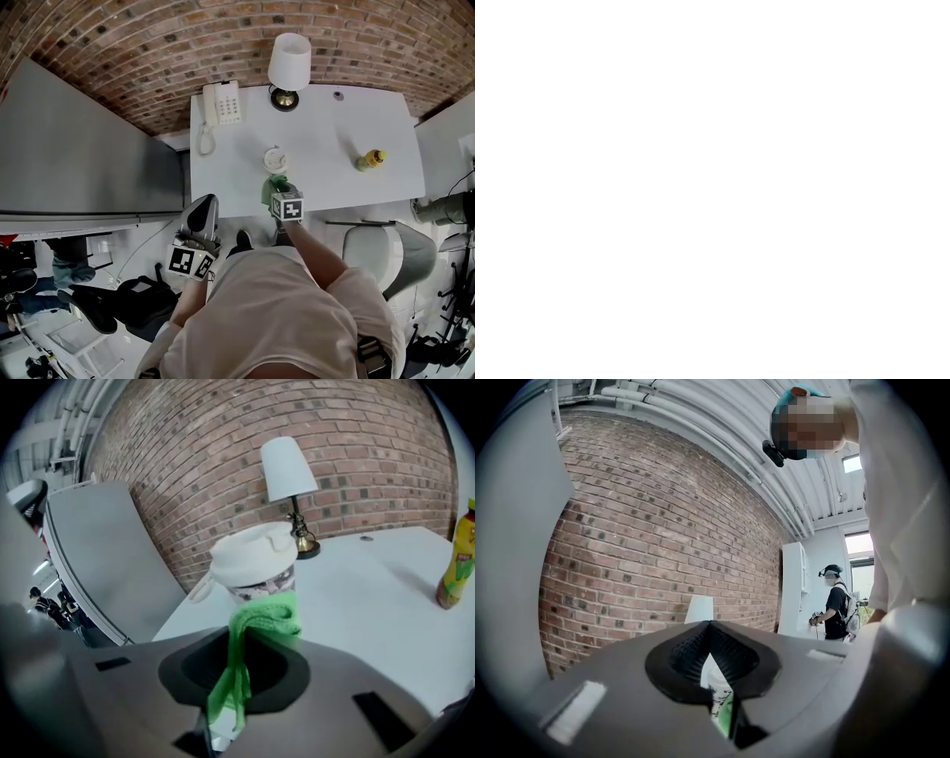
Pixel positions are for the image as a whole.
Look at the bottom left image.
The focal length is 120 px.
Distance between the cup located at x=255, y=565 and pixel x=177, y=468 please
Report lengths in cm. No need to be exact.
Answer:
70
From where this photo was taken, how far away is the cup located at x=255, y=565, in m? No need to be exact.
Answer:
0.08
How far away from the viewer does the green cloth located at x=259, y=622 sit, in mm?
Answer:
102
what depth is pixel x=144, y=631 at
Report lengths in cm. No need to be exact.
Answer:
52
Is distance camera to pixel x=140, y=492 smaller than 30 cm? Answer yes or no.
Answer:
no
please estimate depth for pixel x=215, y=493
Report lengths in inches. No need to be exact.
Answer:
19
